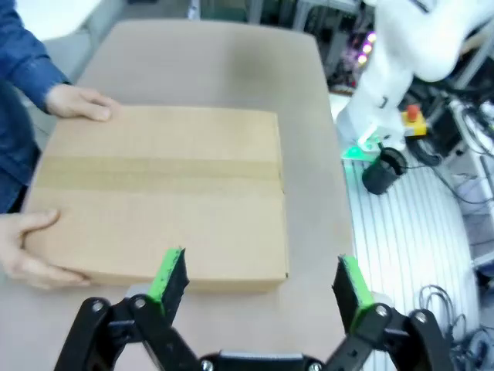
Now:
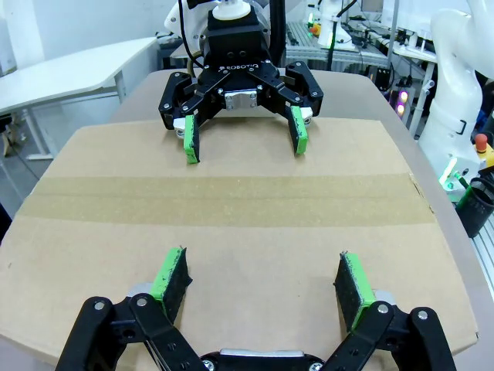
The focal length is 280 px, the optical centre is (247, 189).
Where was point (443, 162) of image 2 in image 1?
[364, 127]
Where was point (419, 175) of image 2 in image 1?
[322, 145]
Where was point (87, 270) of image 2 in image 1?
[88, 221]
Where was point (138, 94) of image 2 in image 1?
[106, 51]
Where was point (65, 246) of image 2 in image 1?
[73, 208]
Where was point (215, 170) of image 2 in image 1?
[155, 156]
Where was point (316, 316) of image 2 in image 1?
[194, 246]
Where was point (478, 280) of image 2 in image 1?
[345, 236]
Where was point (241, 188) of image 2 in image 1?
[169, 170]
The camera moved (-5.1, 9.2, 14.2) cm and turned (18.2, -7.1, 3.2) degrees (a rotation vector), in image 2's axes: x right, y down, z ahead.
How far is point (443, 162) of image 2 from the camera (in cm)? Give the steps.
In image 1: (364, 127)
Lens distortion: too large to triangulate
Depth by eye ≈ 51.6 cm
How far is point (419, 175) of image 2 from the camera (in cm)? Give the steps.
In image 1: (322, 145)
Lens distortion: too large to triangulate
Depth by eye ≈ 37.6 cm
